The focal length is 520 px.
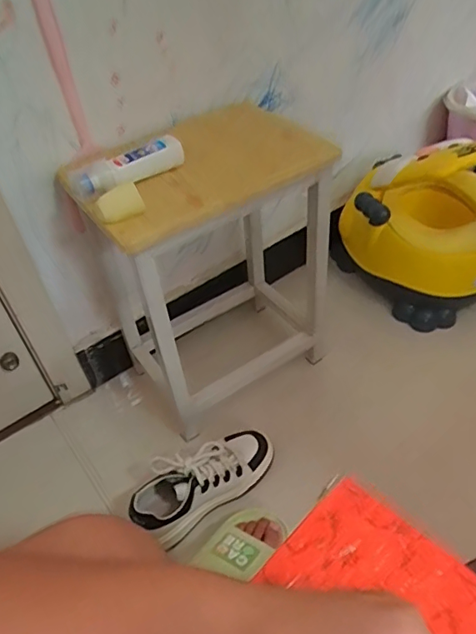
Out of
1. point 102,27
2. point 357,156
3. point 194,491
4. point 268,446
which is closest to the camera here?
point 102,27

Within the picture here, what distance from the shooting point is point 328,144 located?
69.9cm

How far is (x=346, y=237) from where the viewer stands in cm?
110.7

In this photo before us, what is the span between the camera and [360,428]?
105.0 cm

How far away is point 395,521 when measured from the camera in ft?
1.131

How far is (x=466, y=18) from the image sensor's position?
112.3 cm

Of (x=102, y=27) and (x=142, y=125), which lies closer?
(x=102, y=27)

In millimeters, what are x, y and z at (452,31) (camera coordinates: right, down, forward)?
(460, -613, 1116)

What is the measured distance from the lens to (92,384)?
3.293ft

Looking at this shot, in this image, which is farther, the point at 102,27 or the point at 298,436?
the point at 298,436

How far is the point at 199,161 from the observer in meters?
0.709

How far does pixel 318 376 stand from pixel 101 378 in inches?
16.73

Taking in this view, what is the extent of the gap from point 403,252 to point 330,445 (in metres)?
0.411

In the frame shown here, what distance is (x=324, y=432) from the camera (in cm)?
103.2

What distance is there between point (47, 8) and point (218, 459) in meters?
0.635

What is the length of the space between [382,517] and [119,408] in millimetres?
733

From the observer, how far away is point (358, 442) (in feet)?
3.450

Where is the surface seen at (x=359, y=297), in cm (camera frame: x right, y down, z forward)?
(24.5, -3.8, 103.9)

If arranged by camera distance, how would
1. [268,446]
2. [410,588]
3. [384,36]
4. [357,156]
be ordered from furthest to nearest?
1. [357,156]
2. [384,36]
3. [268,446]
4. [410,588]

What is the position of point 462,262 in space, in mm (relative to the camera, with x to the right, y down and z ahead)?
(427, -103, 987)

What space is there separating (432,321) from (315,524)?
30.57 inches

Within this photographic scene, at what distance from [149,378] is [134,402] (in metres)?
0.055

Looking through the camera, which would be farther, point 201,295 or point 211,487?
point 201,295
